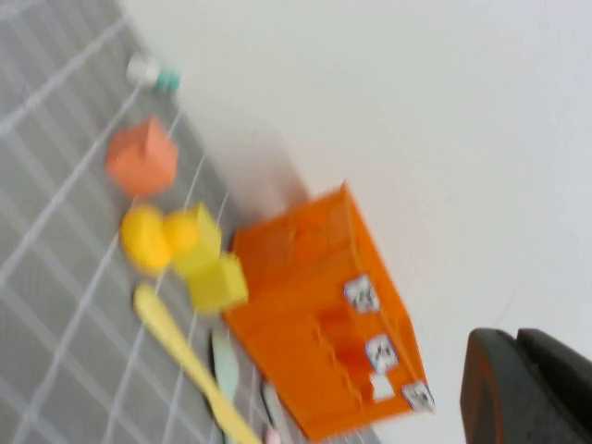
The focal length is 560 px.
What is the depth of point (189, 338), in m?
0.429
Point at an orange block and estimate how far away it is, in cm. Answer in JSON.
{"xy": [142, 154], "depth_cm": 40.3}
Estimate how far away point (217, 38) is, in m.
0.550
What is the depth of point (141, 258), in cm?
39.0
